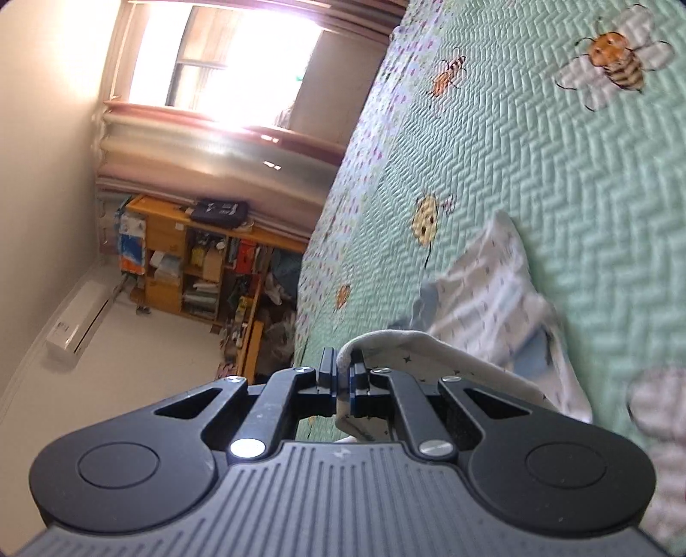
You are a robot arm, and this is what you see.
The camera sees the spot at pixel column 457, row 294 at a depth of 0.33 m.
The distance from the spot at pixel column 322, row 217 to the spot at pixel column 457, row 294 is 1.29 m.
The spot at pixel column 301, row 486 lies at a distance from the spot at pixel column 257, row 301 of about 2.28 m.
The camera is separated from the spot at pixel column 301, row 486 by 0.05 m.
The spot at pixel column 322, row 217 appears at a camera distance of 1.55 m.
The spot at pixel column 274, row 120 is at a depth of 2.37 m.
